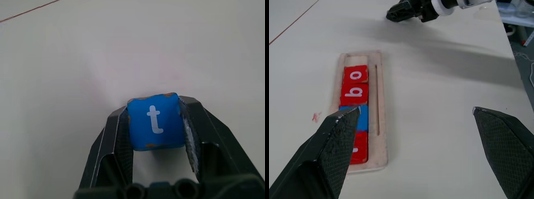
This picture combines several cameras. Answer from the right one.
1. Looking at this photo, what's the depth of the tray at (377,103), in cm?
Approx. 18.8 centimetres.
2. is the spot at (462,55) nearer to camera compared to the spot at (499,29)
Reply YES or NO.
YES.
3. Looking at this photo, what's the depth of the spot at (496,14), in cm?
Approx. 33.6 centimetres.
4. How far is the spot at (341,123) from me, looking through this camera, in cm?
Approx. 7.5 centimetres.
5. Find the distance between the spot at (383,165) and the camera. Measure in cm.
Approx. 14.7 centimetres.
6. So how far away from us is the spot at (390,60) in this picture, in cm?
Approx. 22.9 centimetres.
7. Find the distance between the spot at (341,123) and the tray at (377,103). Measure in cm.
Approx. 11.4 centimetres.
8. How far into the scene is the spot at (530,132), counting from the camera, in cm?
Approx. 6.6 centimetres.
